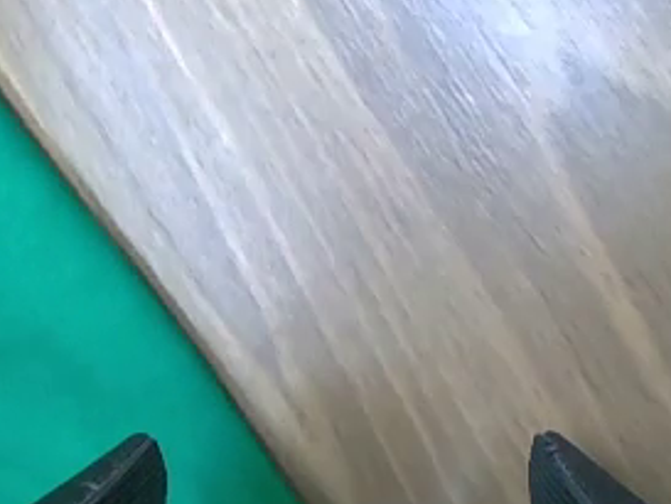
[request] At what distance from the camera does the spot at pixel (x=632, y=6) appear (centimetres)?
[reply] 14.9 centimetres.
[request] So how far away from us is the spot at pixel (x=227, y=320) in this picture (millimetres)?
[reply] 173 millimetres.
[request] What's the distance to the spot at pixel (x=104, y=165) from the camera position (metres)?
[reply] 0.179 metres.
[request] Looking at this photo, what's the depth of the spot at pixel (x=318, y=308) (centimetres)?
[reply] 16.8 centimetres.
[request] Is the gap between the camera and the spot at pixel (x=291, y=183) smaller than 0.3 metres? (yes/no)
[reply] Yes.
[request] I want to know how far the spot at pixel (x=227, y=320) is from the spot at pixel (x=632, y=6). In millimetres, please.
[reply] 85 millimetres.
